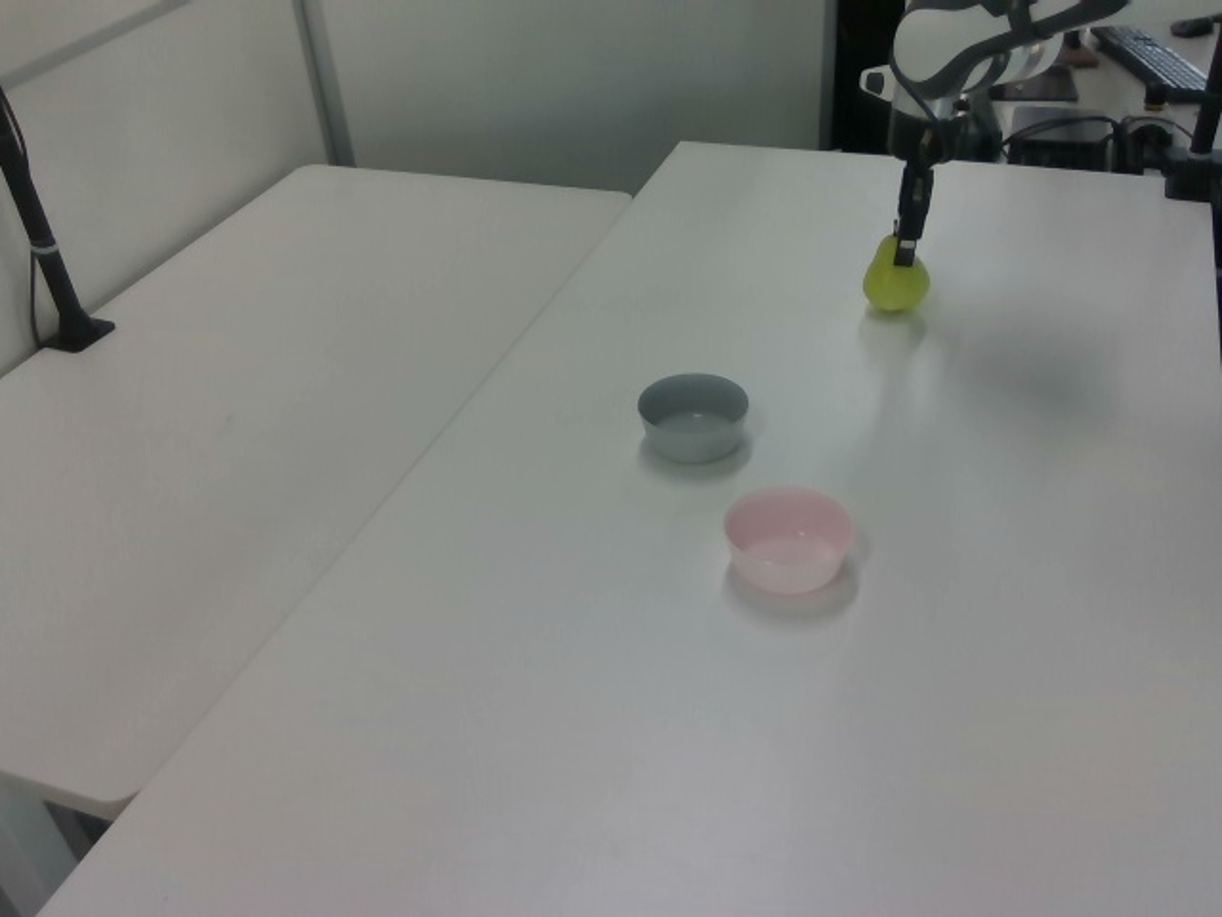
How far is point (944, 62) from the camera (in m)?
1.11
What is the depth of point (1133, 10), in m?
0.98
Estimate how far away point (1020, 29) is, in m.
1.04
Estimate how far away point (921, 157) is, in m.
1.30
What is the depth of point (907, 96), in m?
1.27
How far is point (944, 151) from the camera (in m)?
1.29
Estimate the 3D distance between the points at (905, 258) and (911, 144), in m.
0.14
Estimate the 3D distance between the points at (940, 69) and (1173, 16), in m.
0.21
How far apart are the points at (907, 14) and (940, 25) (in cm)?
4.7
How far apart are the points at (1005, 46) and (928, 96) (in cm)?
10.7
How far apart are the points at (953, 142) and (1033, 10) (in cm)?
27.3
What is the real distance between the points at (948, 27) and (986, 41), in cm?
4.2
